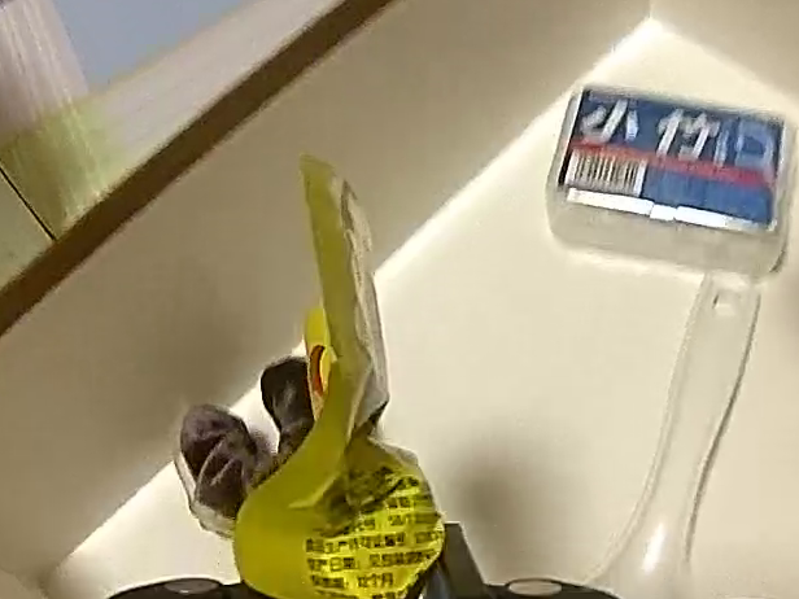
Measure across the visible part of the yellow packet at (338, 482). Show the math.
True size ≈ 2.3 cm
Edge pixels: (255, 487), (422, 478)
Size in the image = √((422 − 255)² + (487 − 478)²) = 167 px
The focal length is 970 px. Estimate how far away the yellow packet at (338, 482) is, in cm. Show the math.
Depth = focal length × true size ÷ size in the image = 970 × 2.3 ÷ 167 = 13.4 cm
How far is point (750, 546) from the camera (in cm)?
27.7
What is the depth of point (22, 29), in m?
0.484
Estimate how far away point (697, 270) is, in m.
0.330
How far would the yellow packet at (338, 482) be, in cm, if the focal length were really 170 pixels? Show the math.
Depth = focal length × true size ÷ size in the image = 170 × 2.3 ÷ 167 = 2.3 cm
